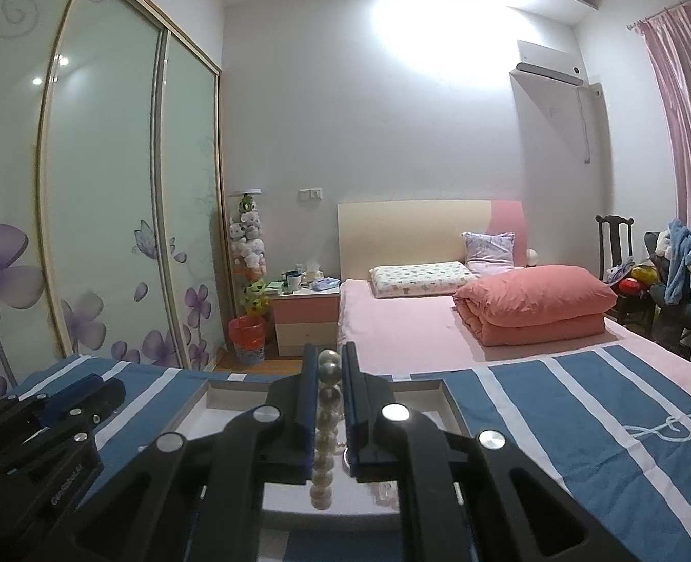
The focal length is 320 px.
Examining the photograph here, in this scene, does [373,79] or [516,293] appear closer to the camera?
[516,293]

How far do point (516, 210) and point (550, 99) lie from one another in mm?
1182

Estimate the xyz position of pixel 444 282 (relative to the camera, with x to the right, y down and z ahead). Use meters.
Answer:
(0.593, 0.007, 1.827)

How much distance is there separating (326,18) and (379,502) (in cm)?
290.0

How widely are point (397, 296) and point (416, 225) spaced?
62.7 cm

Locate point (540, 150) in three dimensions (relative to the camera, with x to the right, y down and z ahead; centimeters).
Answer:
(165.6, -107.9, 211.8)

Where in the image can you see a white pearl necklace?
(325, 434)

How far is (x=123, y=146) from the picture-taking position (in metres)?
1.07

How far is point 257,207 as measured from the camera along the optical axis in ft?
7.37

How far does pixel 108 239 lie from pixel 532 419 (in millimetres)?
1451

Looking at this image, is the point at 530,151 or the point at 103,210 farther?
the point at 530,151

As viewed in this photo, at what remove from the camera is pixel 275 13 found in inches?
74.95

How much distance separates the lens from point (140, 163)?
1228 millimetres

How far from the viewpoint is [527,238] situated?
2259 millimetres

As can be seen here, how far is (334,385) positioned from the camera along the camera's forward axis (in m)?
0.12

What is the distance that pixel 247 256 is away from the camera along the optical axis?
2.10m

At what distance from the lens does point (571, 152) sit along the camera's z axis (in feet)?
6.91

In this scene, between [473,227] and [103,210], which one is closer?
[103,210]
